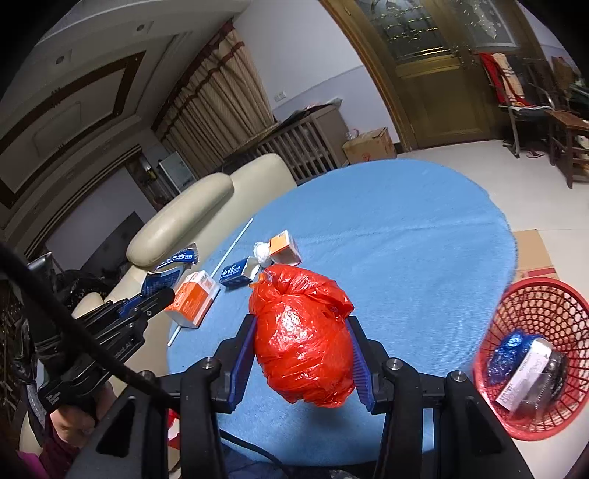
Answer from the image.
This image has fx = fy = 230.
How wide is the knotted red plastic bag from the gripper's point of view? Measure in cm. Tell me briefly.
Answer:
About 4.3 centimeters across.
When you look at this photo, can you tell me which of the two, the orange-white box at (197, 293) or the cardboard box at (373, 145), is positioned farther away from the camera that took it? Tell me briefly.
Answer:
The farther one is the cardboard box.
